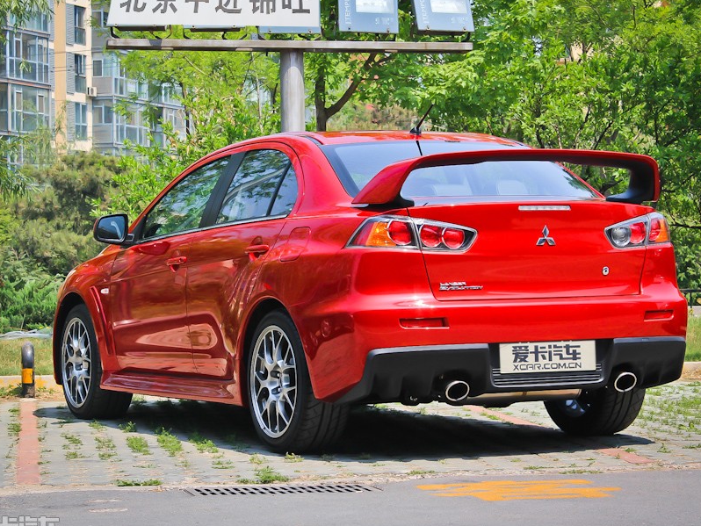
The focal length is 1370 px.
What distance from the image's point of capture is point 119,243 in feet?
31.0

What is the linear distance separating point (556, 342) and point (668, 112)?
25033mm

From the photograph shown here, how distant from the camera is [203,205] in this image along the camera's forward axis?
8.70 m

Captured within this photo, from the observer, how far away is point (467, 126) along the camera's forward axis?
3187 cm

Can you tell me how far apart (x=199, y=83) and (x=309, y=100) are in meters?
7.81

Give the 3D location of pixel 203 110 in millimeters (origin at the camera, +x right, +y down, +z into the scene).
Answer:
(-3427, -3561, 31982)

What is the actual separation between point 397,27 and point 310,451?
497 inches

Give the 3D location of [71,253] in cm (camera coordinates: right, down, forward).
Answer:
(-923, -32, 4551)

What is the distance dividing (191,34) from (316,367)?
30135 mm

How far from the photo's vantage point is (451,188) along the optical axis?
7.30m

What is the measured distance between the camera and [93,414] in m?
9.88

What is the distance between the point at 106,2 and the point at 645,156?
32.9 metres

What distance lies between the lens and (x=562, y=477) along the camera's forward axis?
6630 mm

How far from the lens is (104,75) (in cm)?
7095

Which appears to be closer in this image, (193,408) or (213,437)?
(213,437)

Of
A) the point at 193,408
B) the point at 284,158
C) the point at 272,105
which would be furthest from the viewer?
the point at 272,105

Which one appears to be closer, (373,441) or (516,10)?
(373,441)

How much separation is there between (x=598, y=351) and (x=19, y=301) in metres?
27.8

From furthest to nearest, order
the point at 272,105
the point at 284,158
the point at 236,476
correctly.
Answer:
the point at 272,105, the point at 284,158, the point at 236,476

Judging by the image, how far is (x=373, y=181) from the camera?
7004mm

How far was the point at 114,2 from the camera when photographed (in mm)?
18572

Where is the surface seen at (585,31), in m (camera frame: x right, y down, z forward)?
(7.04, -6.94, 40.96)

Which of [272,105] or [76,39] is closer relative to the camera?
[272,105]
